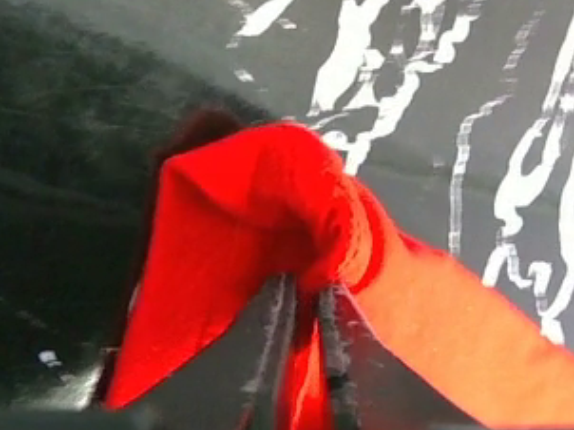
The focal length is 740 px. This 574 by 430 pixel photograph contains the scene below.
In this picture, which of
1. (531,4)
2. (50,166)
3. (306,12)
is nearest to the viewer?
(50,166)

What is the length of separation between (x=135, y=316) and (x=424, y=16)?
97mm

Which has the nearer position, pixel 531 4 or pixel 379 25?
pixel 379 25

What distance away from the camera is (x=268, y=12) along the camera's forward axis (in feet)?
0.475

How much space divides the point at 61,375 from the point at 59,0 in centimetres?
6.5

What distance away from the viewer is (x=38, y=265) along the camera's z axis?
126mm

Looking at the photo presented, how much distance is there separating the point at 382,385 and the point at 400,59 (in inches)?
4.00

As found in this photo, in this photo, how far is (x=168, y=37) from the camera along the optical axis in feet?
0.431

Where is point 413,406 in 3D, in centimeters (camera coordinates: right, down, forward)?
(1.4, 2.2, 8.5)

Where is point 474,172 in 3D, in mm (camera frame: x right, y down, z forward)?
(52, -12, 204)

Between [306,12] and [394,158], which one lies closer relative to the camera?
[306,12]

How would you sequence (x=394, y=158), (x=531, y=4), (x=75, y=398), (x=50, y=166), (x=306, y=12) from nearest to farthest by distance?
1. (x=75, y=398)
2. (x=50, y=166)
3. (x=306, y=12)
4. (x=394, y=158)
5. (x=531, y=4)

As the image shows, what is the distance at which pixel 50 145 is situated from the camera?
0.122 m

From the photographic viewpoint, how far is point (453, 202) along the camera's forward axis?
0.201 metres

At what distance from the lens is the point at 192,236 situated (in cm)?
14.1

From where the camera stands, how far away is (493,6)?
0.192 meters

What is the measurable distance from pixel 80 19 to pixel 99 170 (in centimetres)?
2.5

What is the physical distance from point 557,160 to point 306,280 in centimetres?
12.7

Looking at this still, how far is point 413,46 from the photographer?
175 millimetres

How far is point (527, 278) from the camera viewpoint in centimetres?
23.8

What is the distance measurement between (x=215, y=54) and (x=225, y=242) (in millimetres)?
36

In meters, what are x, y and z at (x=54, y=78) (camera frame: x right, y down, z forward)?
(-0.037, -0.022, 0.120)

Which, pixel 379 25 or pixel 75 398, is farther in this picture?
pixel 379 25
